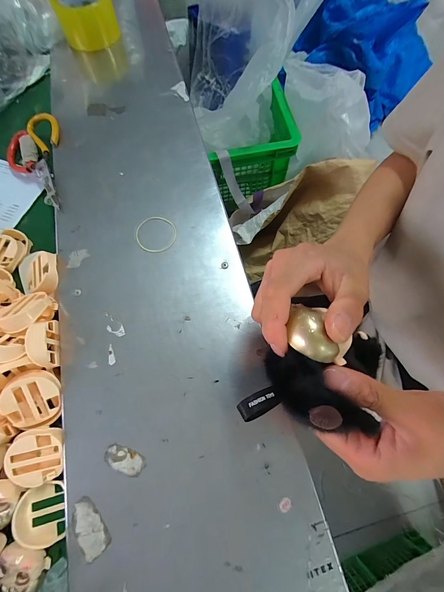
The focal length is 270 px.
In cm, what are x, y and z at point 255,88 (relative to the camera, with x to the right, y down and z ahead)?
(7.2, -45.0, 57.8)

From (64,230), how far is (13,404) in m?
0.224

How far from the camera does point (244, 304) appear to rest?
12.92 inches

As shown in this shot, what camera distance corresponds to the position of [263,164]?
0.726 meters

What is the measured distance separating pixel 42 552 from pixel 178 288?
29.8 cm

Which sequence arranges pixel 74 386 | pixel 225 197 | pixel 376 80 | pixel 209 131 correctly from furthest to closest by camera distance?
1. pixel 376 80
2. pixel 225 197
3. pixel 209 131
4. pixel 74 386

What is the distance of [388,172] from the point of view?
1.118 feet

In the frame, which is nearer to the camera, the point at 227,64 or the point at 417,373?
the point at 417,373

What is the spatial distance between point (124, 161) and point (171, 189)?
0.091 m

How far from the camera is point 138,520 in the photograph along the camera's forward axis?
253mm

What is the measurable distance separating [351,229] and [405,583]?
635 mm

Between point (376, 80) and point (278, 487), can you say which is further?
point (376, 80)

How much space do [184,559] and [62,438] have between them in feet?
0.546

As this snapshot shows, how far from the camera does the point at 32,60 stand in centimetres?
51.0

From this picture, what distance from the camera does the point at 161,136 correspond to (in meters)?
0.431

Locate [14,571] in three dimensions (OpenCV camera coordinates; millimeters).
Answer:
(-193, 255, 247)

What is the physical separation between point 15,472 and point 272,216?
0.651 meters

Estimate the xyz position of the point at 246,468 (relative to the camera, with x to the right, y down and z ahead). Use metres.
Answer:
(0.025, 0.173, 0.268)

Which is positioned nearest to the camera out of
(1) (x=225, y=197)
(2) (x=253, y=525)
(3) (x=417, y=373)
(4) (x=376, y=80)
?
(2) (x=253, y=525)

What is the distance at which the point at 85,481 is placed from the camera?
0.265 metres

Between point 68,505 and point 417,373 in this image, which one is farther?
point 417,373

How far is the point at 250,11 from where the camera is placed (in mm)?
685

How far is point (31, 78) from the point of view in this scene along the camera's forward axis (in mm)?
511
